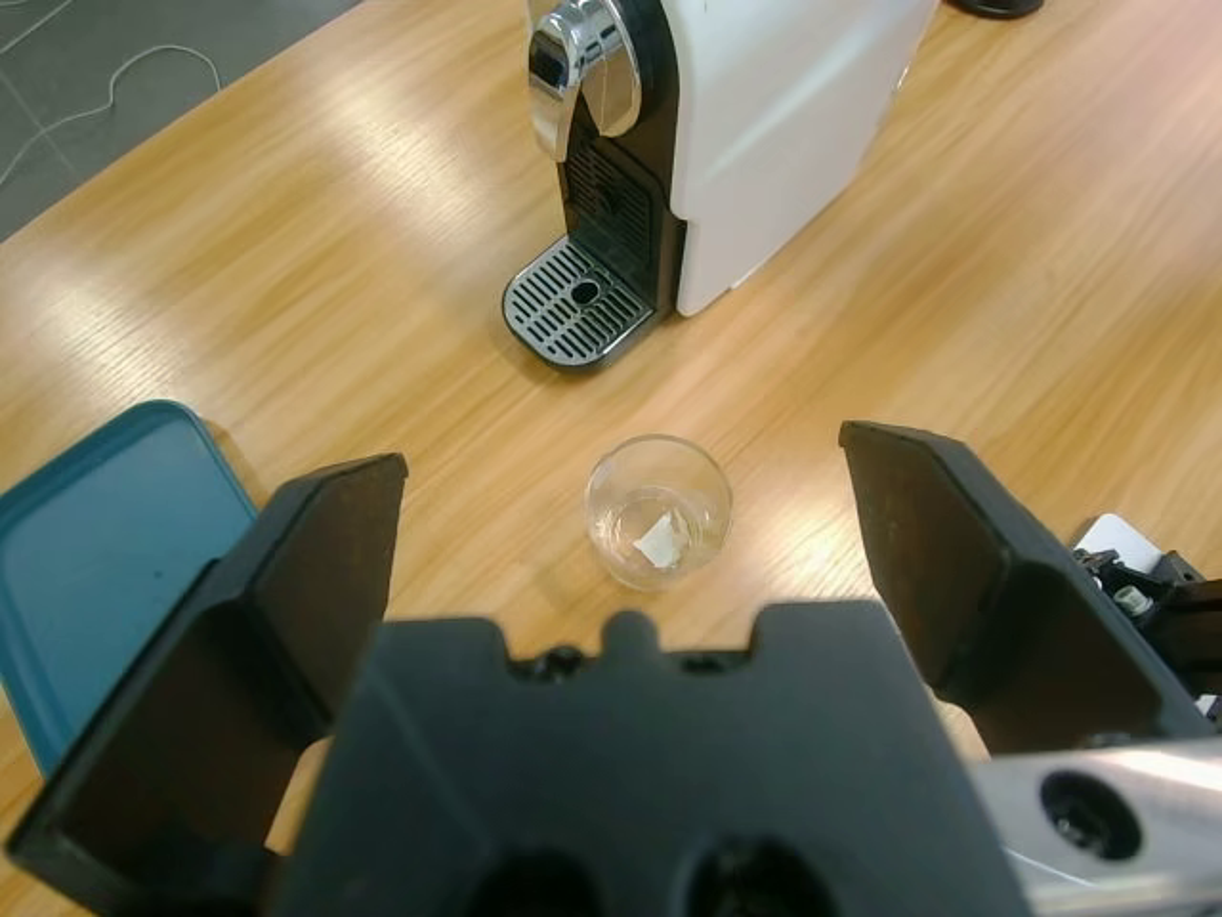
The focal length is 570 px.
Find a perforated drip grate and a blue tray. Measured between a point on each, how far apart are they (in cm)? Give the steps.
Perforated drip grate: pixel (569, 310), depth ≈ 36.6 cm
Blue tray: pixel (107, 530), depth ≈ 35.0 cm
Gap across the image ≈ 32.0 cm
Depth gap = 36.6 - 35.0 = 1.6 cm
Total distance = sqrt(gap across the image^2 + depth gap^2) = sqrt(32.0^2 + 1.6^2) = 32.0 cm
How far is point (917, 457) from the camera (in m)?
0.095
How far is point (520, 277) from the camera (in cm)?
37.2
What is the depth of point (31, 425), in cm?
37.1
